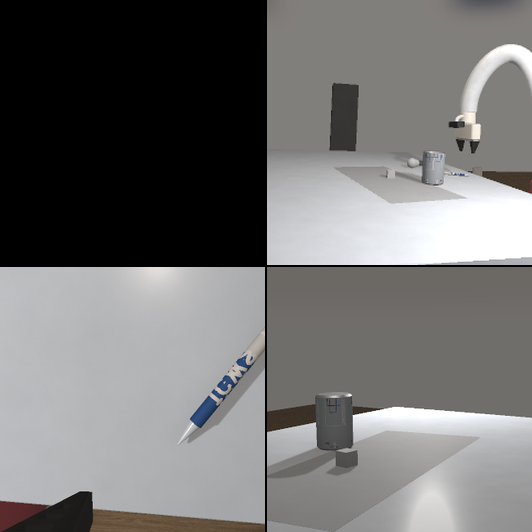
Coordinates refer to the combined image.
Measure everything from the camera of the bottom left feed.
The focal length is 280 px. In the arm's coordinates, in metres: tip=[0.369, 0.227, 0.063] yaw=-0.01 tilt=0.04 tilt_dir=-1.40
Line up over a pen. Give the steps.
Pen: at (241, 366)
Where the gripper would land: (179, 417)
Offset right in the picture ≈ 0.040 m
Offset up in the picture ≈ 0.035 m
Picture right, in the arm's axes = (cos(yaw), sin(yaw)) = (cos(-0.01), sin(-0.01)) = (1.000, -0.010)
Picture up, in the arm's axes = (-sin(yaw), cos(yaw)) = (0.010, 1.000)
Move = offset right × picture right + offset up × picture up = 0.040 × (1.000, -0.010) + 0.035 × (0.010, 1.000) = (0.040, 0.035) m
New position = tip + move = (0.369, 0.227) + (0.040, 0.035) = (0.409, 0.262) m
Length of the move = √(0.040² + 0.035²) = 0.053 m
Lined up before moving (within 0.02 m)? 0.053 ≥ 0.02, so no
